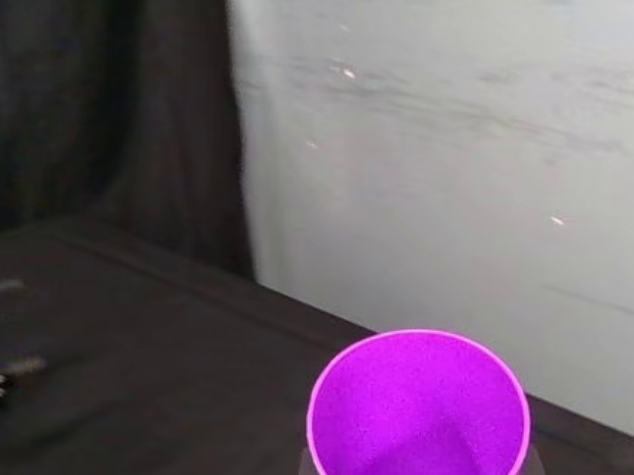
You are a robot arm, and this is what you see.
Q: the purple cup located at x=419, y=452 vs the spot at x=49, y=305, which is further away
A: the spot at x=49, y=305
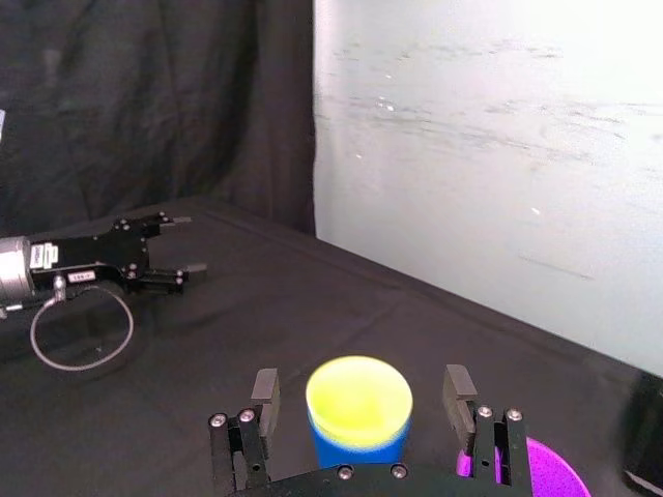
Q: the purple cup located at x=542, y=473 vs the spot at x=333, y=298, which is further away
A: the spot at x=333, y=298
